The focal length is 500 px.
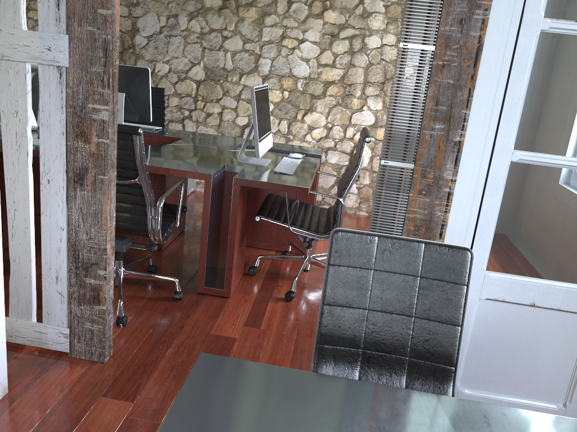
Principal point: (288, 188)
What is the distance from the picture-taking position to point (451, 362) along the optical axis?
4.87 ft

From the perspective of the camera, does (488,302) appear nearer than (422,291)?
No

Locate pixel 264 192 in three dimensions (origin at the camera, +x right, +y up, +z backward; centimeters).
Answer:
(-17, -3, -362)

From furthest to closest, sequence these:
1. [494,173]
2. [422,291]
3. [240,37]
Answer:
[240,37], [494,173], [422,291]

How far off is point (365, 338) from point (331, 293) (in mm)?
171

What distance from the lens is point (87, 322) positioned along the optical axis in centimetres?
219

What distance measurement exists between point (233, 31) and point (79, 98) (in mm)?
2908

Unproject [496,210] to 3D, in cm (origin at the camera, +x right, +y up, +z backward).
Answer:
(73, -8, -175)

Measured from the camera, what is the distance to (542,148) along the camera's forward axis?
169 centimetres

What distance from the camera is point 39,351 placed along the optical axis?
2256 mm

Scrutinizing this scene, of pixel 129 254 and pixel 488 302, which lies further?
pixel 129 254

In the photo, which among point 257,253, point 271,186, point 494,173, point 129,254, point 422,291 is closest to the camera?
point 422,291

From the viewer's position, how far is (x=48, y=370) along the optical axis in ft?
7.01

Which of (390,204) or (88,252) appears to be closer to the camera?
(390,204)

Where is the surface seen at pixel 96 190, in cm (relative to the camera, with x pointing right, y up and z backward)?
(-78, -1, -203)

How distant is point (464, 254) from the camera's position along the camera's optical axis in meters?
1.48

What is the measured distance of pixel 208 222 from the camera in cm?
284

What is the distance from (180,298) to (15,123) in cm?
130

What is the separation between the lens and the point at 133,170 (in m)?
2.40

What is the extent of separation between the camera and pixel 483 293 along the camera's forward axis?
6.00ft

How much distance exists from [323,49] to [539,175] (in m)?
3.14

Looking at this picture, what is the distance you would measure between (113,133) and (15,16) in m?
0.56

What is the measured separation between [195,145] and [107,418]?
6.49 feet
